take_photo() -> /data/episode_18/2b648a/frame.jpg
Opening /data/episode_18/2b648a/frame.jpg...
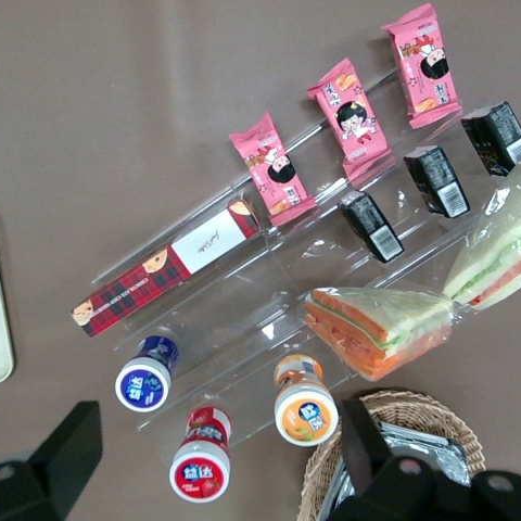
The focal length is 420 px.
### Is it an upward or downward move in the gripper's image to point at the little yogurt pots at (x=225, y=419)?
down

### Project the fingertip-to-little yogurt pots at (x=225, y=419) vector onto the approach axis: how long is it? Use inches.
11.1 in

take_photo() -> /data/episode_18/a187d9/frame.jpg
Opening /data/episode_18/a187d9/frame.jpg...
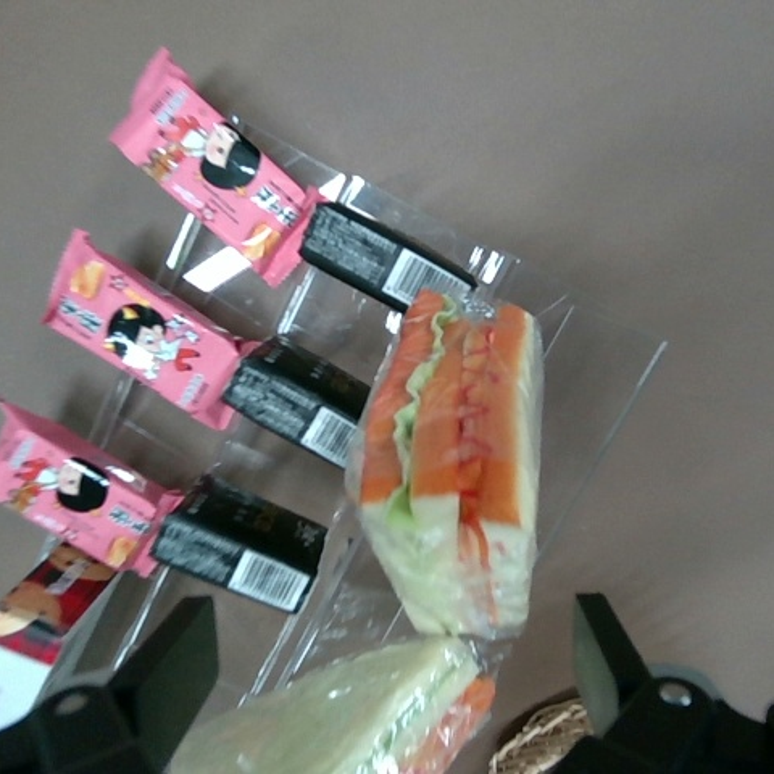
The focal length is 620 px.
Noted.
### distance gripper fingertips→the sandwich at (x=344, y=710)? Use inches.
5.2 in

